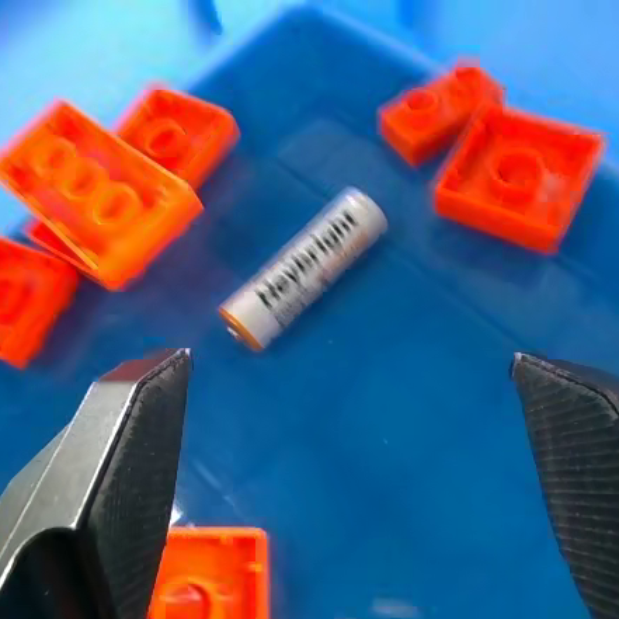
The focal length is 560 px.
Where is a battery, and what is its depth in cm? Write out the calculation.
Pixel: (302, 288)
Endpoints: (234, 335), (372, 201)
Size in pixels = √((372 − 234)² + (335 − 201)²) = 192 px
Real size ≈ 5.0 cm
Depth = focal length × real size ÷ size in pixels = 560 × 5.0 ÷ 192 = 14.6 cm
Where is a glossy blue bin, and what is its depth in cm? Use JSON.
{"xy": [418, 462], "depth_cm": 12.4}
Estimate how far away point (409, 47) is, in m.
0.16
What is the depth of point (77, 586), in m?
0.06
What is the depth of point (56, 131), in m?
0.16
